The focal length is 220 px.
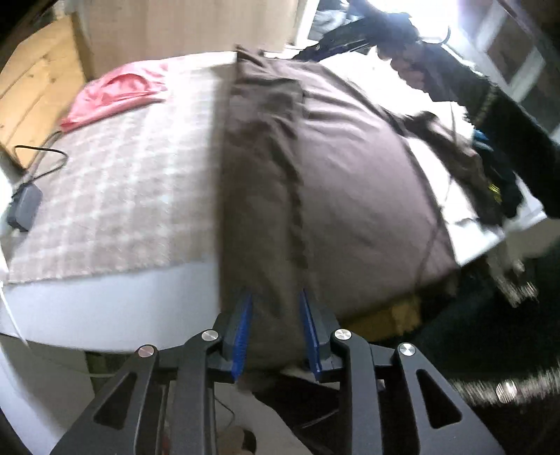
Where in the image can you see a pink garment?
(116, 95)

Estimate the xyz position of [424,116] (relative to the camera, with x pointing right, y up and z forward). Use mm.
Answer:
(320, 266, 339)

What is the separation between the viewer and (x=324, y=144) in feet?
0.873

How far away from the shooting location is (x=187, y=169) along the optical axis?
0.220 meters

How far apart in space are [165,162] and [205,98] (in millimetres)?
145

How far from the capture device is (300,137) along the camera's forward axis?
26.2 centimetres

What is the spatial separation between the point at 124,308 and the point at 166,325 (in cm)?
4.8

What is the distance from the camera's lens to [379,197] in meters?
0.250

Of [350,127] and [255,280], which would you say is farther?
[350,127]

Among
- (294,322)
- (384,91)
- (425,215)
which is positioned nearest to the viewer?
(294,322)

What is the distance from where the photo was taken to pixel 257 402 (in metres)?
0.810

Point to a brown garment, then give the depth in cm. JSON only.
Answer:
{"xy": [350, 168], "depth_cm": 25.8}

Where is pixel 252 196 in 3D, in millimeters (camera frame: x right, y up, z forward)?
(-27, 40, 212)

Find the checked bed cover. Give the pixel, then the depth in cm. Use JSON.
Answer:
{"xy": [123, 196], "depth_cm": 19.5}

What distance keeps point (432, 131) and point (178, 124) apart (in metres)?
0.483

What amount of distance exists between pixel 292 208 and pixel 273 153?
2.99 inches

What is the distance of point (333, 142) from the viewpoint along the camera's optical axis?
0.272 meters

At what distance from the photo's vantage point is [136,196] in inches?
7.79

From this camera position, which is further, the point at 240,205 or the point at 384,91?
the point at 384,91

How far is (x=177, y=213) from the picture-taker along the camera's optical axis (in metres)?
0.199
